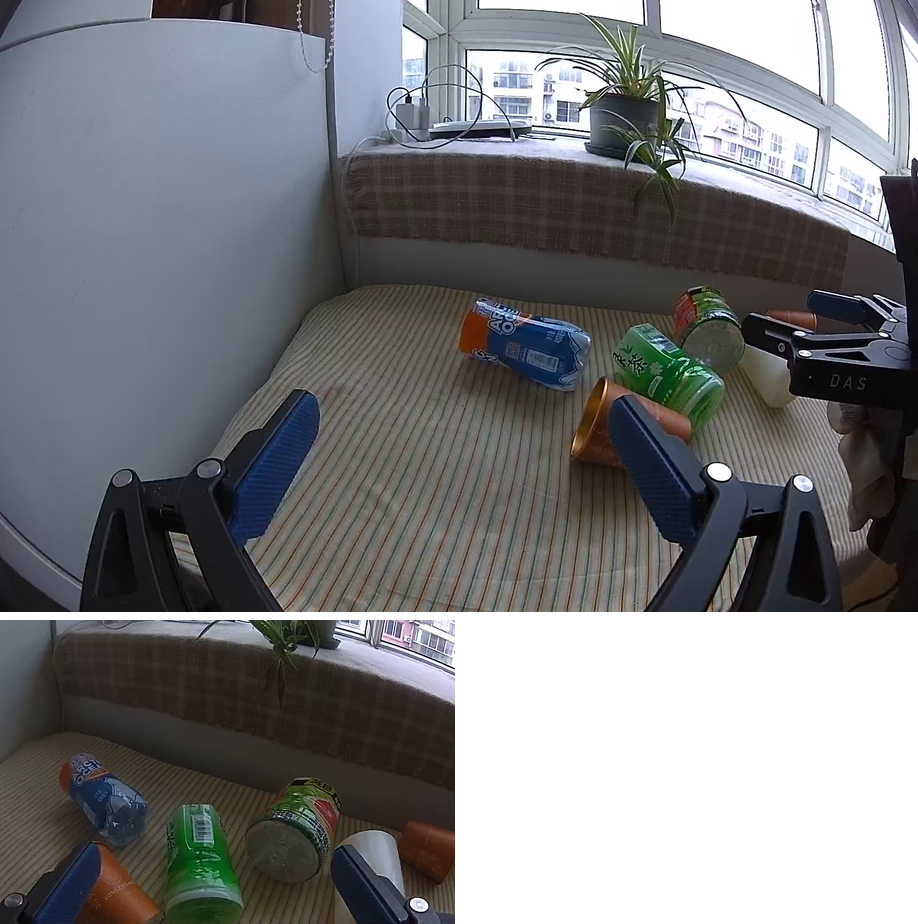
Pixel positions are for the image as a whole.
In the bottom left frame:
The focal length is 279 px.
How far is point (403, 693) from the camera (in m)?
0.301
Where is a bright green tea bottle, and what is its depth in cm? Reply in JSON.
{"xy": [200, 868], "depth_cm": 21.6}
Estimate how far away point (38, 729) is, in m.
0.528
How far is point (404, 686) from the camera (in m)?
0.298
